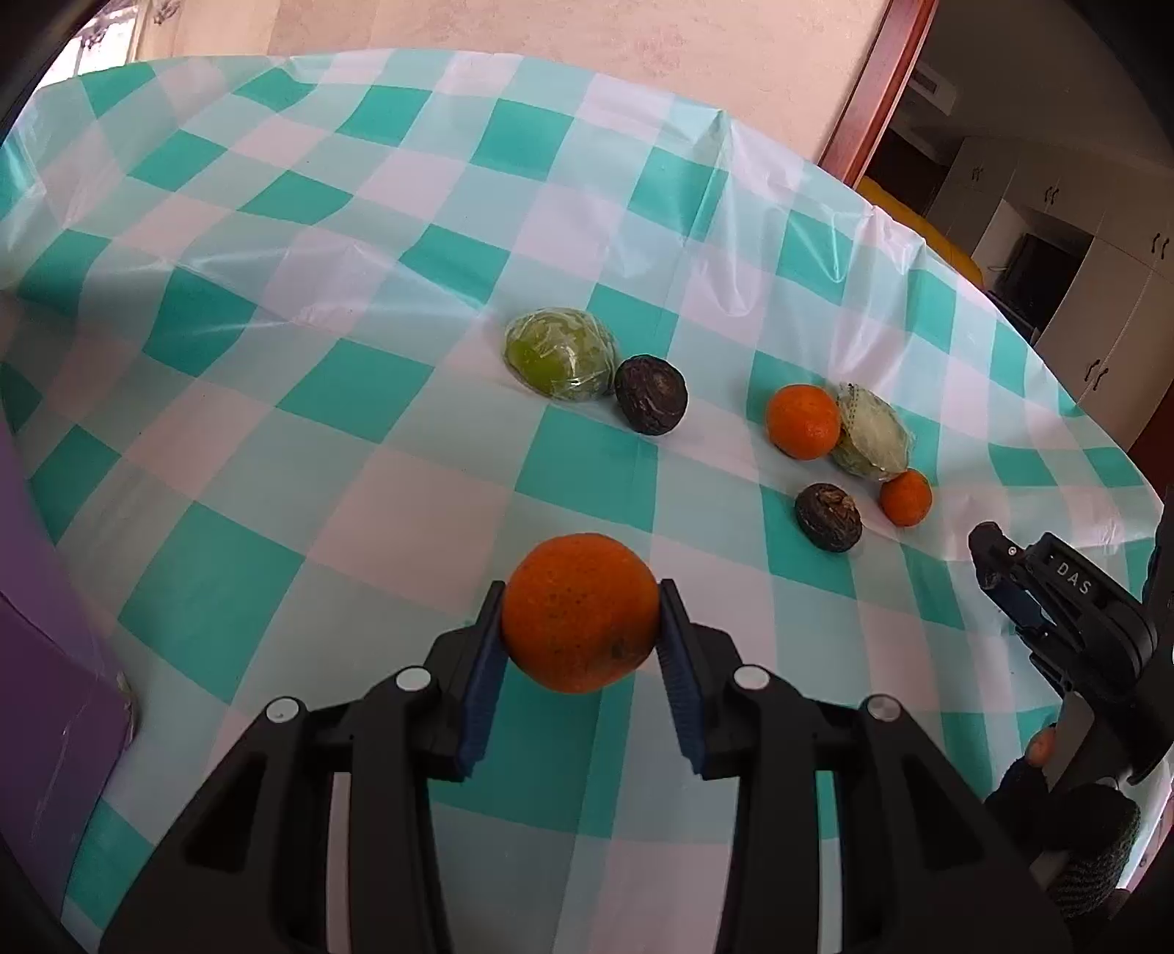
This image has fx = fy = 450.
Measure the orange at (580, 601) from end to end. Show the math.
Actual span ~ 4.0 cm
Endpoints: (580, 533), (580, 692)
Apparent span = 692 - 533 = 159 px
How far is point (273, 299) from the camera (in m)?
0.182
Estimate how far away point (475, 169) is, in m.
0.245
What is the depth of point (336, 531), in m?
0.137
